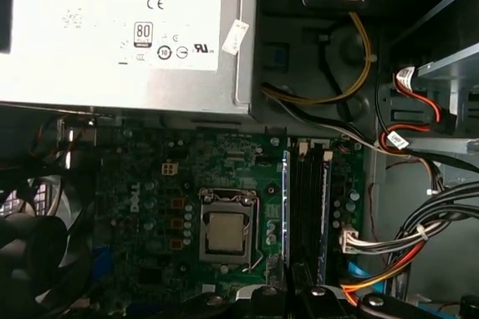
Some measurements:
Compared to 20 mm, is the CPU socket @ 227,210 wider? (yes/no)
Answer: yes
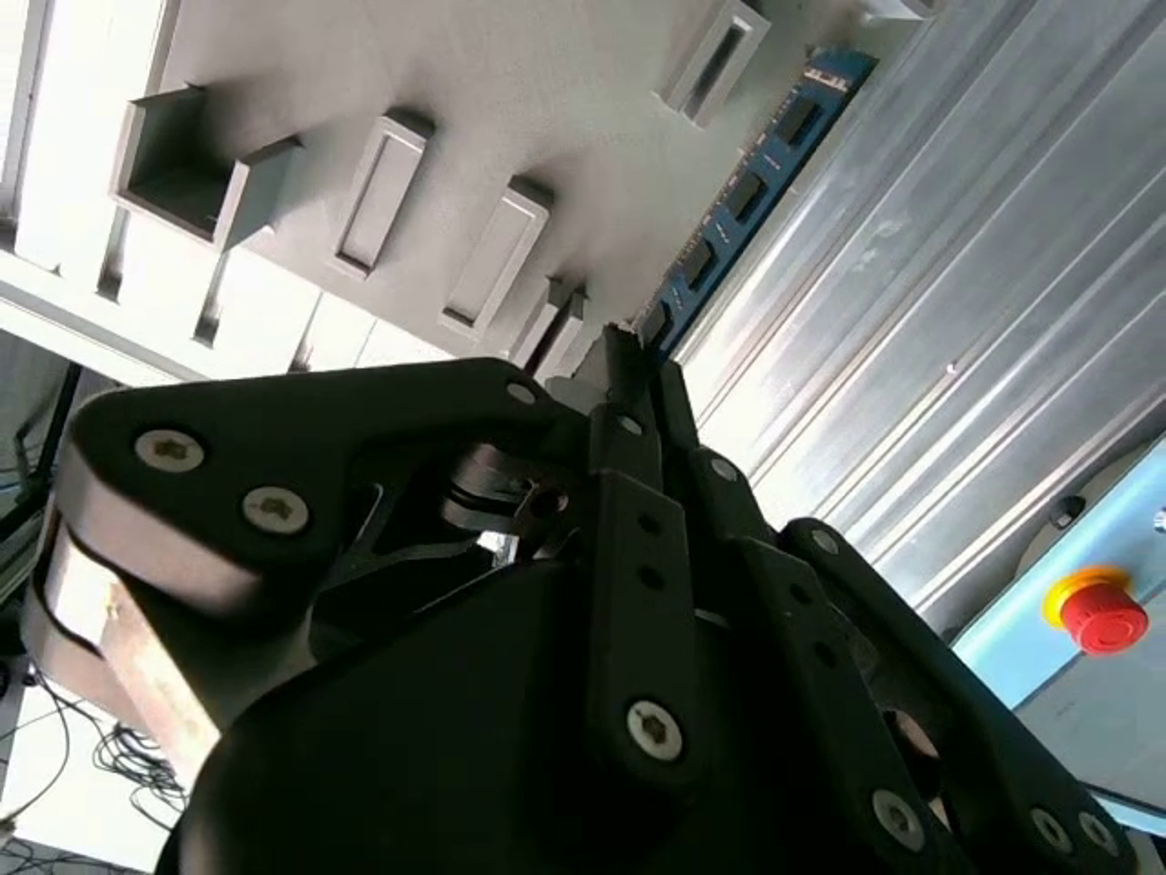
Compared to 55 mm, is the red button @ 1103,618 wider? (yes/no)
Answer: no
